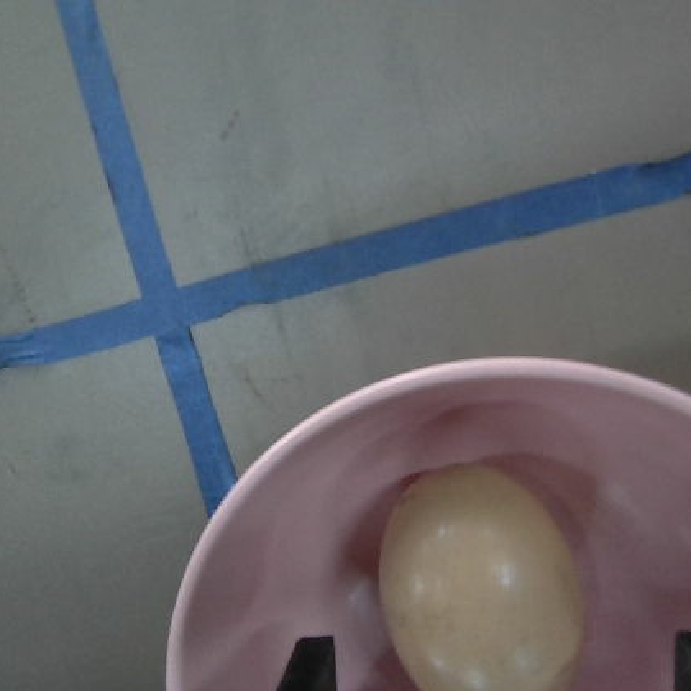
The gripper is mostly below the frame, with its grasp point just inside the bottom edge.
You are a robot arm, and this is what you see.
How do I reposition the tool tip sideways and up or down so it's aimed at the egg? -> left by 5 mm, then up by 20 mm
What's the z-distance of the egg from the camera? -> roughly 156 mm
